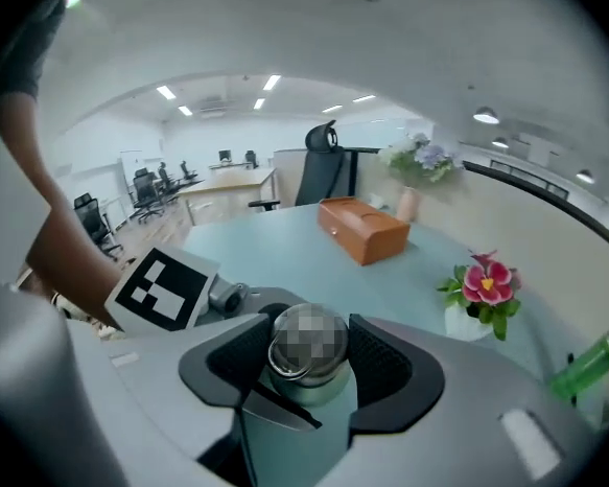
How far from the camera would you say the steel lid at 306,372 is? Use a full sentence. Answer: From the look of it, the steel lid at 306,372 is 0.076 meters from the camera.
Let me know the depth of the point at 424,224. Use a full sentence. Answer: In camera coordinates, the point at 424,224 has a depth of 0.513 meters.
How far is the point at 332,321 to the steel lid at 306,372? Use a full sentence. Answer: The Euclidean distance from the point at 332,321 to the steel lid at 306,372 measures 0.034 meters.
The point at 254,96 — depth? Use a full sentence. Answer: In camera coordinates, the point at 254,96 has a depth of 3.404 meters.
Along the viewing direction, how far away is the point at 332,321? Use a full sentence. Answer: The camera sees the point at 332,321 at a depth of 0.090 meters.
